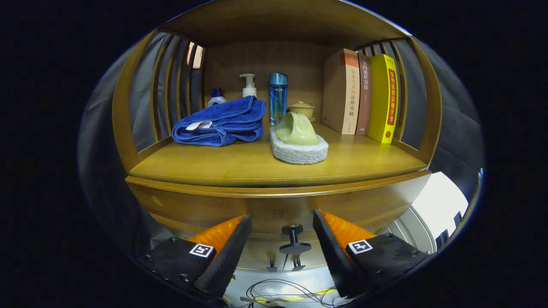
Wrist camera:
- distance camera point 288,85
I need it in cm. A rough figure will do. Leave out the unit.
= 41
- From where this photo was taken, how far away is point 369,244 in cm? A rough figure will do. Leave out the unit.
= 6
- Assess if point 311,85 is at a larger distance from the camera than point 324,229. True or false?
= True
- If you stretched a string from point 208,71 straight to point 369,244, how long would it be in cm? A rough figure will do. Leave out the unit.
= 60
